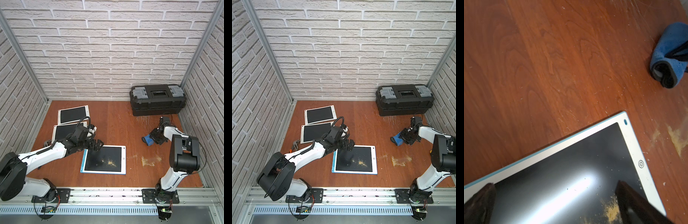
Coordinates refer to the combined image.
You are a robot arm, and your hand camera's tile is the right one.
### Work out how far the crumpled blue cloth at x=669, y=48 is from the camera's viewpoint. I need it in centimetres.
It's 32 centimetres away.

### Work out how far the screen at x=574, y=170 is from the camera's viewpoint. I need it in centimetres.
It's 18 centimetres away.

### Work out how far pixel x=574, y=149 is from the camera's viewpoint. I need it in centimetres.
It's 19 centimetres away.

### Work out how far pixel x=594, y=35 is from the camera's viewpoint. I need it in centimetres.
It's 26 centimetres away.

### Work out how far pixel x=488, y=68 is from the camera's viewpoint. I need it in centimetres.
It's 15 centimetres away.

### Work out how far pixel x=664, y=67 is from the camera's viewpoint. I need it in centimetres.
It's 32 centimetres away.

